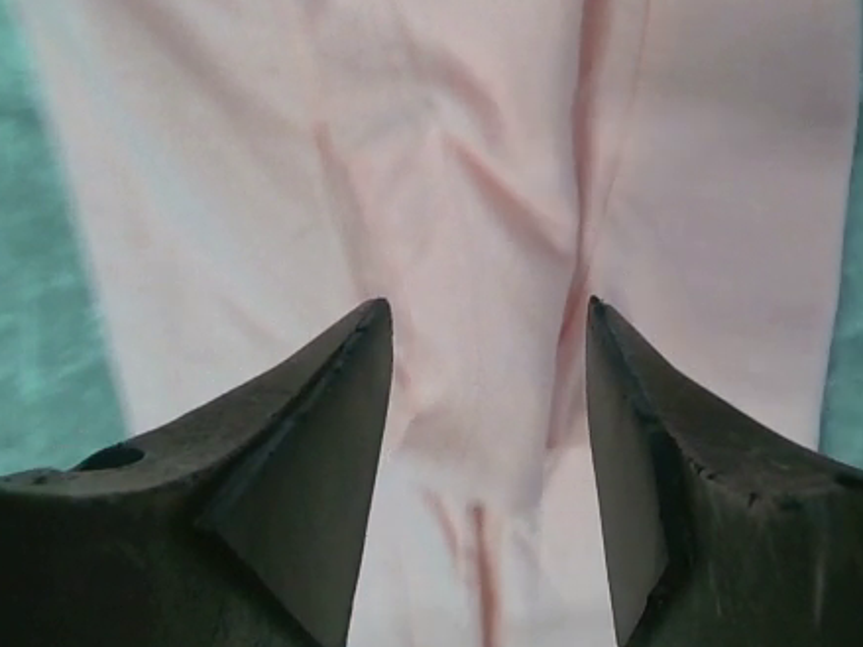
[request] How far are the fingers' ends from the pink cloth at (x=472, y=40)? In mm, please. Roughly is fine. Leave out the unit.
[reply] 85
